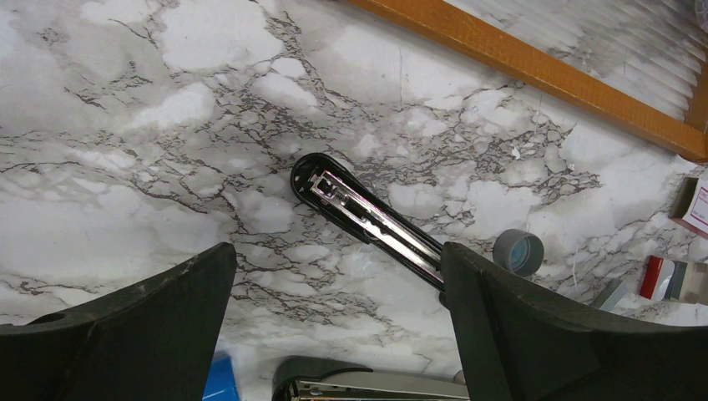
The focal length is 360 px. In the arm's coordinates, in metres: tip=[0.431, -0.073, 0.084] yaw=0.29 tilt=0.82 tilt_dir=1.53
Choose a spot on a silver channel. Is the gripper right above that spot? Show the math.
Silver channel: pixel (342, 194)
Spot straight below the gripper: (305, 224)
Error right in the image ≈ 0.018 m
Error up in the image ≈ 0.018 m
Image right, in the arm's axes = (cos(yaw), sin(yaw)) = (cos(0.29), sin(0.29)) = (0.958, 0.286)
Image up, in the arm's axes = (-sin(yaw), cos(yaw)) = (-0.286, 0.958)
Move = error right * image right + error up * image up = 0.018 * (0.958, 0.286) + 0.018 * (-0.286, 0.958) = (0.012, 0.022) m
Goal = tip + move = (0.431, -0.073) + (0.012, 0.022) = (0.443, -0.051) m
Distance to move = sqrt(0.012^2 + 0.022^2) = 0.025 m
Lined up (within 0.02 m)? 0.025 >= 0.02, so no
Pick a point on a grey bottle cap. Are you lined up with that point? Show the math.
Grey bottle cap: pixel (517, 254)
Spot straight below the gripper: (305, 224)
Error right in the image ≈ 0.147 m
Error up in the image ≈ -0.028 m
Image right, in the arm's axes = (cos(yaw), sin(yaw)) = (cos(0.29), sin(0.29)) = (0.958, 0.286)
Image up, in the arm's axes = (-sin(yaw), cos(yaw)) = (-0.286, 0.958)
Move = error right * image right + error up * image up = 0.147 * (0.958, 0.286) + (-0.028) * (-0.286, 0.958) = (0.149, 0.015) m
Goal = tip + move = (0.431, -0.073) + (0.149, 0.015) = (0.580, -0.058) m
Distance to move = sqrt(0.149^2 + 0.015^2) = 0.150 m
Lined up (within 0.02 m)? 0.150 >= 0.02, so no
